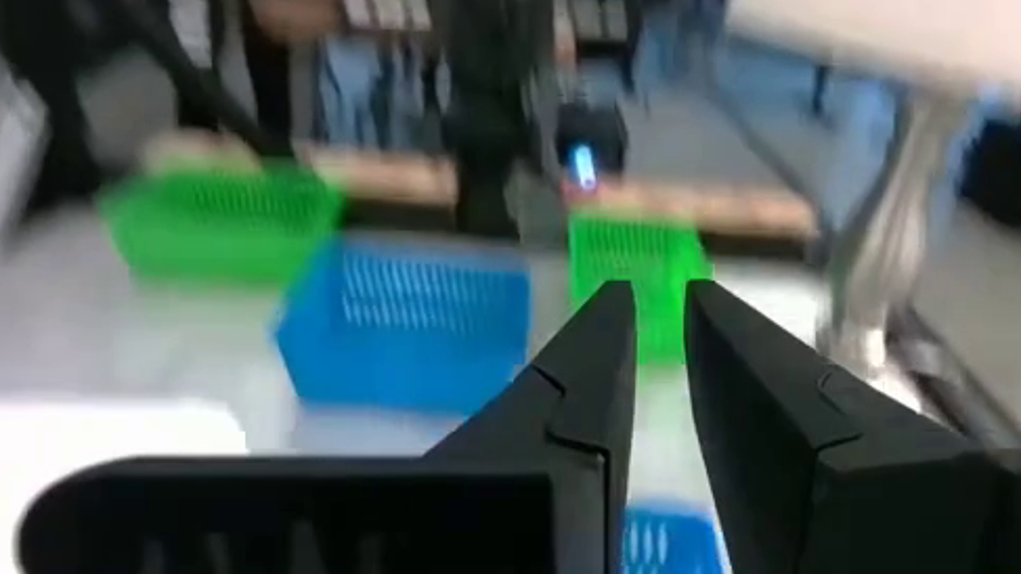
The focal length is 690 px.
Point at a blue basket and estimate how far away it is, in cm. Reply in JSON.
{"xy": [411, 363], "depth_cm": 41.8}
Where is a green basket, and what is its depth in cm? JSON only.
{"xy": [229, 227], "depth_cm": 51.3}
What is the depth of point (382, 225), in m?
0.653
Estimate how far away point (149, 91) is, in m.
0.635
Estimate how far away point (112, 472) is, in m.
0.035
